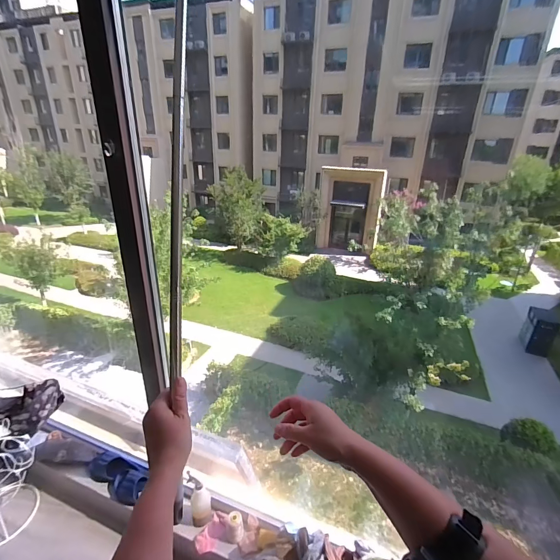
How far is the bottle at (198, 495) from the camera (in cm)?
132.8
